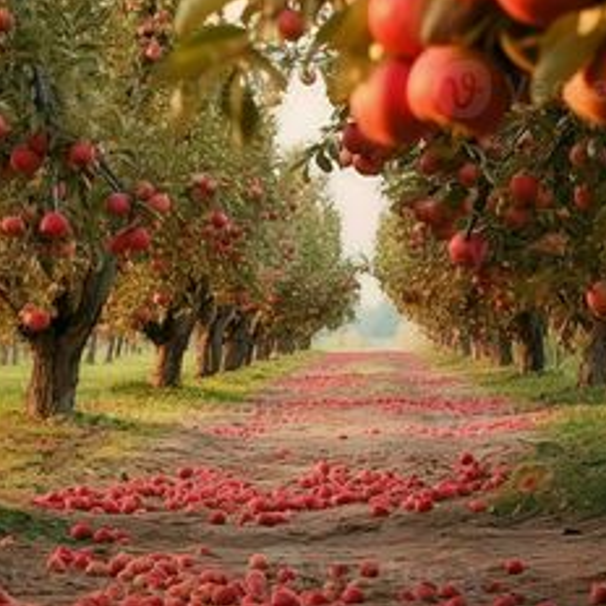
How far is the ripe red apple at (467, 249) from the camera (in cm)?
560.5
